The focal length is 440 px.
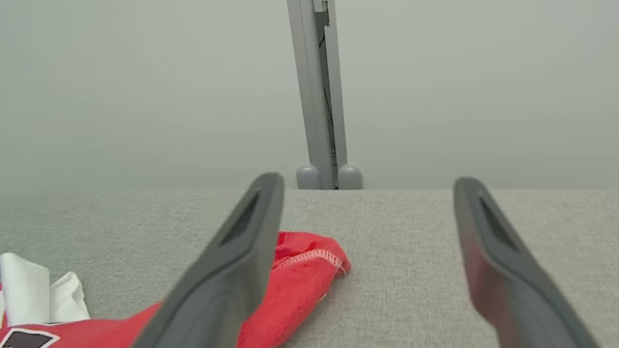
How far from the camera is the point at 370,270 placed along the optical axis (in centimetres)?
30.2

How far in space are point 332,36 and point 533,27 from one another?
0.273 meters

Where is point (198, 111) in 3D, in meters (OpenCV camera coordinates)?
(-0.174, -0.100, 0.722)

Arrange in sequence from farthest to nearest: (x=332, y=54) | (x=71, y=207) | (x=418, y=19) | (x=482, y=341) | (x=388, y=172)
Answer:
(x=388, y=172)
(x=332, y=54)
(x=418, y=19)
(x=71, y=207)
(x=482, y=341)

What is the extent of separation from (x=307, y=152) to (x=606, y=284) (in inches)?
19.94

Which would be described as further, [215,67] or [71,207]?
[215,67]

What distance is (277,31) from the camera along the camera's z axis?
62.9 centimetres

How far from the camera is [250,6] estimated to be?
0.621m

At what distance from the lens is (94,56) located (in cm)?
71.6

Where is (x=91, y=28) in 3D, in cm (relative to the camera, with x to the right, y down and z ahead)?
(-32.5, -21.9, 69.5)

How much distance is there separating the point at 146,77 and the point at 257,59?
0.185 m

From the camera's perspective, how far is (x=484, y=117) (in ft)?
2.007

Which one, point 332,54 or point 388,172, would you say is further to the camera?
point 388,172

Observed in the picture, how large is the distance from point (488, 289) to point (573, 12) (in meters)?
0.579

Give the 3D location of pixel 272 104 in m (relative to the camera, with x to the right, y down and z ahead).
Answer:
(-0.055, -0.108, 0.686)

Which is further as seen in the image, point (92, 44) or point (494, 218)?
point (92, 44)

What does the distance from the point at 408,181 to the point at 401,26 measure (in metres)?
0.245

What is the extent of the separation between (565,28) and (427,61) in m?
0.186

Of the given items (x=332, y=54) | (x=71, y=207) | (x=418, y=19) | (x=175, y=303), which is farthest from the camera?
(x=332, y=54)

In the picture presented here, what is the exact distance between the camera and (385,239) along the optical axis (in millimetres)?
334

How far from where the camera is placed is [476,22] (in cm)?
55.2

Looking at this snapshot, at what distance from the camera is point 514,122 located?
0.604 meters

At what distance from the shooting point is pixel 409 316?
0.260 metres
